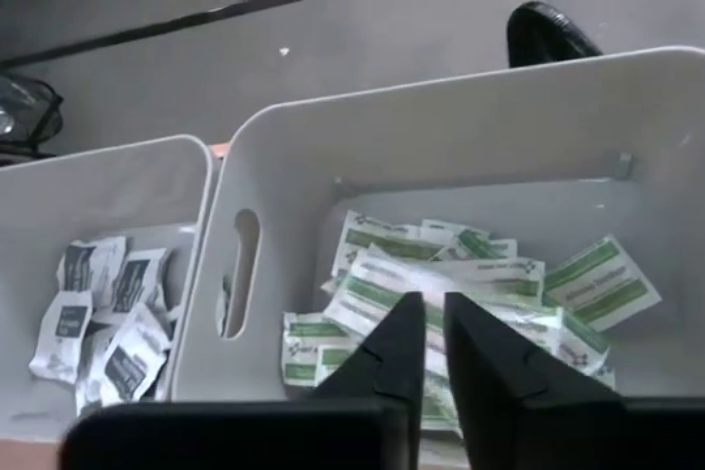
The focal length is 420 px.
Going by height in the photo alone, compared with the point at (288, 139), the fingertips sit lower.
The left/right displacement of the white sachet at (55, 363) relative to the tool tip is 233 millimetres left.
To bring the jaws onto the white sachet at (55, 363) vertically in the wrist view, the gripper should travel 118 millimetres down.
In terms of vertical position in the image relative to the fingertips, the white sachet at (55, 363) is further down.
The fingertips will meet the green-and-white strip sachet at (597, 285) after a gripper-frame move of 76 millimetres right, 29 millimetres down and 68 millimetres forward.
